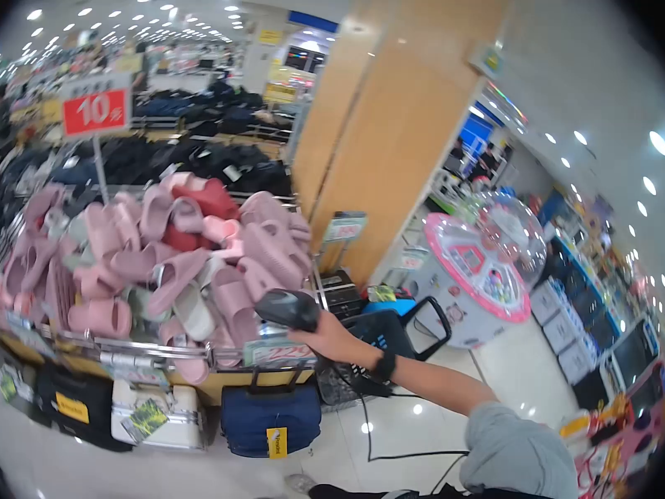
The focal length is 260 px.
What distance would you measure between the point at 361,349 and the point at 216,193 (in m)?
0.857

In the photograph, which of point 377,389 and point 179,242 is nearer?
point 377,389

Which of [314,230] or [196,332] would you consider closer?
[196,332]

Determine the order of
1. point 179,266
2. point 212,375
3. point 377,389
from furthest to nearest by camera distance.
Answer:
1. point 212,375
2. point 179,266
3. point 377,389

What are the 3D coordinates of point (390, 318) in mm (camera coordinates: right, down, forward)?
(284, 330, 1186)

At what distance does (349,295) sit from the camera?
1.337 m

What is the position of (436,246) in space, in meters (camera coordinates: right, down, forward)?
(0.760, -0.028, 1.757)

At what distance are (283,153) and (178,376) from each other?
1488 mm

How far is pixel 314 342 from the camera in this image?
37.7 cm

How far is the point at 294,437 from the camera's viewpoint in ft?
2.646

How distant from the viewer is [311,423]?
78.1cm

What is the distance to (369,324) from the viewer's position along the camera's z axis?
1321 mm

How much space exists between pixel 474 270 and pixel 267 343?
5.415ft

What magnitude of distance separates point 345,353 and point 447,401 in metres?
0.189

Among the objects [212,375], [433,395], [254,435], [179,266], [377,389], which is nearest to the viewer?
[433,395]

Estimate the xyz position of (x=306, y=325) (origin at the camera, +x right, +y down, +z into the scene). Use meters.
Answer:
(-0.040, 0.120, 0.390)

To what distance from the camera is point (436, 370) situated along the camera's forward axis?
34.6 cm

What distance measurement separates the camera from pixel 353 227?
115.2 cm

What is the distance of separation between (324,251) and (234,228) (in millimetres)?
479

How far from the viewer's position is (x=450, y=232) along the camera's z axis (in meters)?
2.049

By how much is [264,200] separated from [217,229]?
0.801 ft

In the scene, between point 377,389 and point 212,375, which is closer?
point 377,389

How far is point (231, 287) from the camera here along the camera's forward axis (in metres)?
0.629
